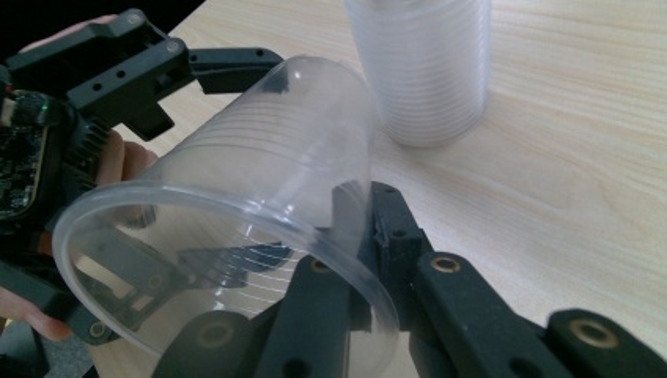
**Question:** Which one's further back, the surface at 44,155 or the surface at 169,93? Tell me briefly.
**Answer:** Farther: the surface at 169,93

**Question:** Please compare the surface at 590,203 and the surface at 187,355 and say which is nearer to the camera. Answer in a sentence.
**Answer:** The closer one is the surface at 187,355.

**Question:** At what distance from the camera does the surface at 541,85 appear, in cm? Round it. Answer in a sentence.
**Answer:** It's 21 cm away.

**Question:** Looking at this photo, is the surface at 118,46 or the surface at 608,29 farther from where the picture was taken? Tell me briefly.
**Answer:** Looks like the surface at 608,29.

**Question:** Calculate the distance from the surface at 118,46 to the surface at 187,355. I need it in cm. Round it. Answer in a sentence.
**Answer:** It comes to 15 cm.

